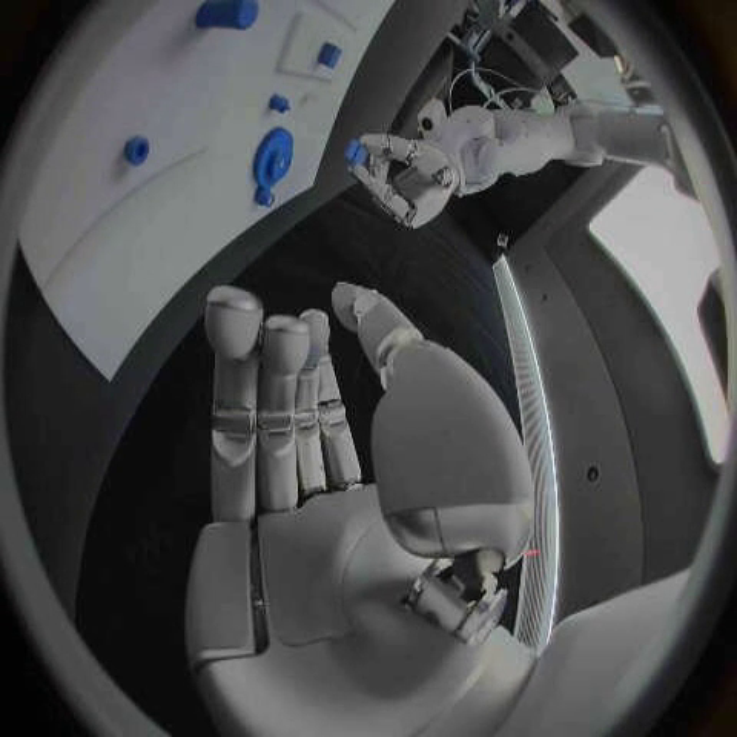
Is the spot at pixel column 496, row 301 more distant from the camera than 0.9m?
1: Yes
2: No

1

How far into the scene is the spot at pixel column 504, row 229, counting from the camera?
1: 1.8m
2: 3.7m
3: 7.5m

1

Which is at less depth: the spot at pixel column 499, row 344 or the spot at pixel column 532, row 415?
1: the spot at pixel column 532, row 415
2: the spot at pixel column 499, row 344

1

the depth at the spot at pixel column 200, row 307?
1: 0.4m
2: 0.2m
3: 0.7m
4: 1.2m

2

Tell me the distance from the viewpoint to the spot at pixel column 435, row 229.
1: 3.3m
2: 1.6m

2

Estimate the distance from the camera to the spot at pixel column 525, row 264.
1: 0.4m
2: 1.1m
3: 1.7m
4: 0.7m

3

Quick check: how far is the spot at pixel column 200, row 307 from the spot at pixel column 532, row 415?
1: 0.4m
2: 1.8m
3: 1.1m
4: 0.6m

2

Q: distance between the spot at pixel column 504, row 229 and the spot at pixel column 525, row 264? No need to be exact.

0.4m

